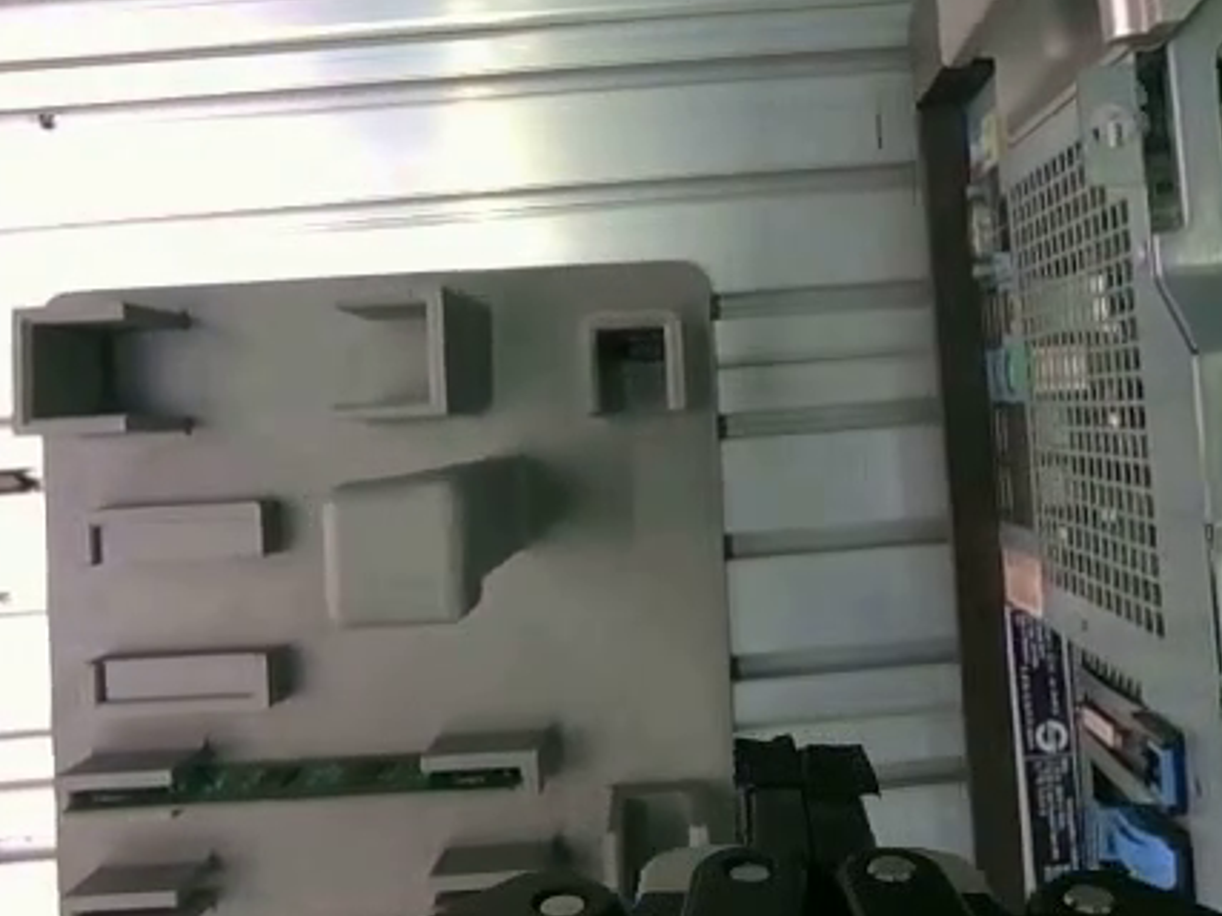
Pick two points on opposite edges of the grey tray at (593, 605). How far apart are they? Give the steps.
Real span ≈ 21.8 cm
Opposite edges: (47, 618), (724, 583)
Span in pixels = √((724 - 47)² + (618 - 583)²) = 678 px
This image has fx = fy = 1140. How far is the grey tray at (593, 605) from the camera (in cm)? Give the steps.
Distance = focal length · real span / span in pixels = 1140 · 21.8 / 678 = 36.7 cm
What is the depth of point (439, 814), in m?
0.36
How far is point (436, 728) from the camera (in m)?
0.36
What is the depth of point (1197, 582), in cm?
21.3
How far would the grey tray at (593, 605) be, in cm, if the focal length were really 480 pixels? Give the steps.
Distance = focal length · real span / span in pixels = 480 · 21.8 / 678 = 15.4 cm
